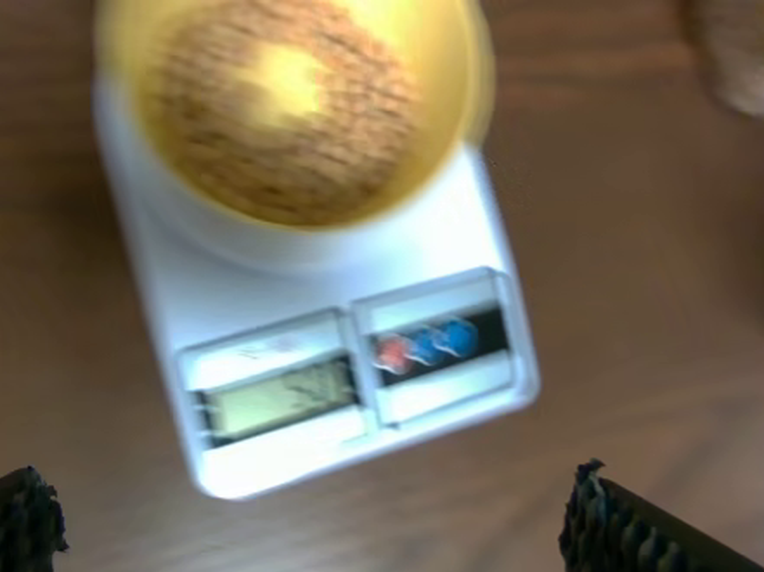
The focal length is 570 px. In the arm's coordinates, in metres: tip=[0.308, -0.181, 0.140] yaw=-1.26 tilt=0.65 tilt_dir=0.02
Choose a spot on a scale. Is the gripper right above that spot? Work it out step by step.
Scale: at (333, 363)
Where the gripper would land: (242, 450)
Error right in the image ~ 0.035 m
Error up in the image ~ 0.035 m
Image right, in the arm's axes = (cos(yaw), sin(yaw)) = (cos(-1.26), sin(-1.26)) = (0.306, -0.952)
Image up, in the arm's axes = (-sin(yaw), cos(yaw)) = (0.952, 0.306)
Move = error right * image right + error up * image up = 0.035 * (0.306, -0.952) + 0.035 * (0.952, 0.306) = (0.044, -0.023) m
Target = tip + move = (0.308, -0.181) + (0.044, -0.023) = (0.352, -0.204) m
Distance to move = sqrt(0.044**2 + (-0.023)**2) = 0.050 m
Lined up (within 0.02 m)? 0.050 >= 0.02, so no
